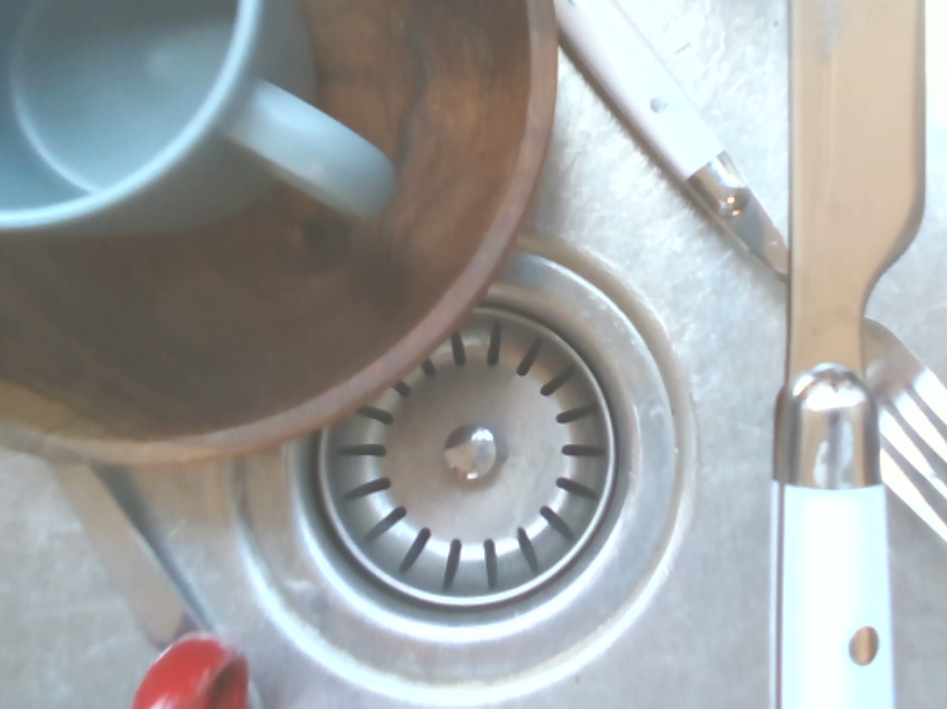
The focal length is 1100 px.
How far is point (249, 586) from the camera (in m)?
0.278
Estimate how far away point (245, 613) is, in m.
0.277
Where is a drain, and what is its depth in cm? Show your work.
Location: (468, 481)
Edge pixels: (363, 566), (595, 381)
Size in pixels = √((595 − 363)² + (566 − 381)²) = 297 px
Physical size ≈ 7.7 cm
Depth = focal length × physical size ÷ size in pixels = 1100 × 7.7 ÷ 297 = 28.5 cm
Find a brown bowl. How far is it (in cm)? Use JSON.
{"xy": [224, 338], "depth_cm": 27.2}
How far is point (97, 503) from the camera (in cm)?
27.7
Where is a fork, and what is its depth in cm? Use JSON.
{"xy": [603, 38], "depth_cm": 28.5}
